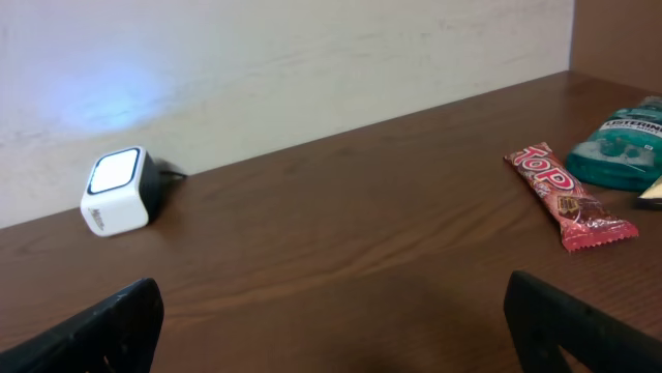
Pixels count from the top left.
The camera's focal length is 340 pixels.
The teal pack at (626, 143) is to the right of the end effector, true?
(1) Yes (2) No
1

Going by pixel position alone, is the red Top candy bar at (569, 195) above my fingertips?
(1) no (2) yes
2

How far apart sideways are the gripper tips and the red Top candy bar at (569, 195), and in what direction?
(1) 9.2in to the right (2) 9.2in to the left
1

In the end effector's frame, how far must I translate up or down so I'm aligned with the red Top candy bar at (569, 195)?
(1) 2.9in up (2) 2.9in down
2

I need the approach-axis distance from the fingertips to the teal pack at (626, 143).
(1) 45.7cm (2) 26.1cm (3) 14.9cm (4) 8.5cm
2

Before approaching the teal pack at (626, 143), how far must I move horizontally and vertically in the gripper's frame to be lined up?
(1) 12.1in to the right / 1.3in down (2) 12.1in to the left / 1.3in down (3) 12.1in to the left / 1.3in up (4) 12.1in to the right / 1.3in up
1

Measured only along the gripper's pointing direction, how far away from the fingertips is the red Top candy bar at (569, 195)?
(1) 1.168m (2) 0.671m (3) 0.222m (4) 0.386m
3

